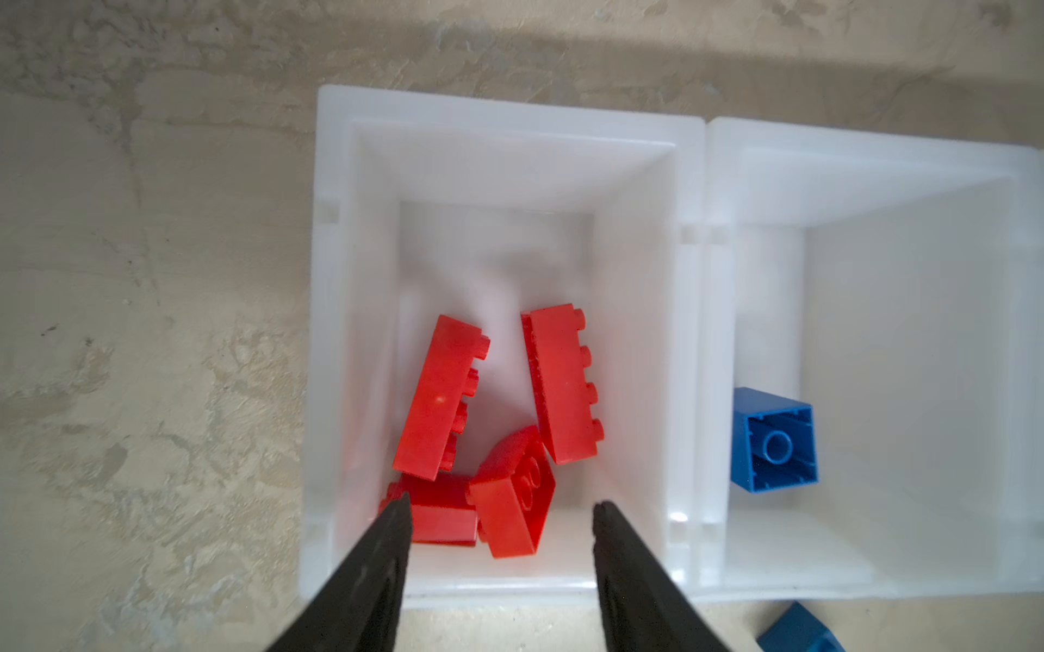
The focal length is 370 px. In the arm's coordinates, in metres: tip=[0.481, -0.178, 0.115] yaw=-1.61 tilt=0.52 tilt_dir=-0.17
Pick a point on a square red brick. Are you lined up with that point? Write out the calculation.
Square red brick: pixel (511, 508)
Spot straight below the gripper: (487, 434)
Offset right in the image ≈ 0.009 m
Offset up in the image ≈ -0.019 m
Image right, in the arm's axes = (cos(yaw), sin(yaw)) = (cos(-1.61), sin(-1.61)) = (-0.039, -0.999)
Image up, in the arm's axes = (-sin(yaw), cos(yaw)) = (0.999, -0.039)
Move = offset right × image right + offset up × image up = 0.009 × (-0.039, -0.999) + (-0.019) × (0.999, -0.039) = (-0.019, -0.008) m
Goal = tip + move = (0.481, -0.178) + (-0.019, -0.008) = (0.462, -0.186) m
Length of the move = √((-0.019)² + (-0.008)²) = 0.021 m
Lined up (within 0.02 m)? 0.021 ≥ 0.02, so no
